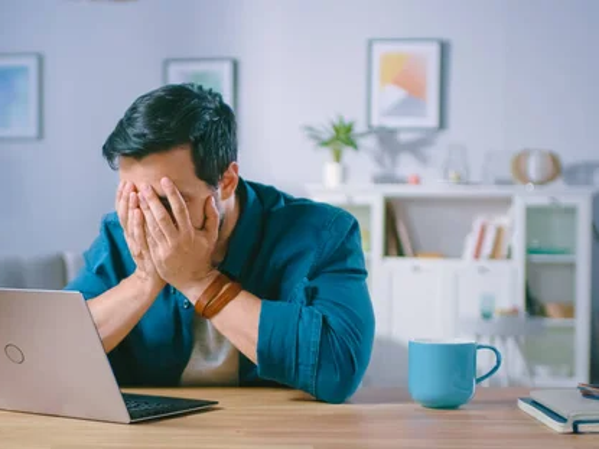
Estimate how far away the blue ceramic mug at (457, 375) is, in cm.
127.5
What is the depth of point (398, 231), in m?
5.328
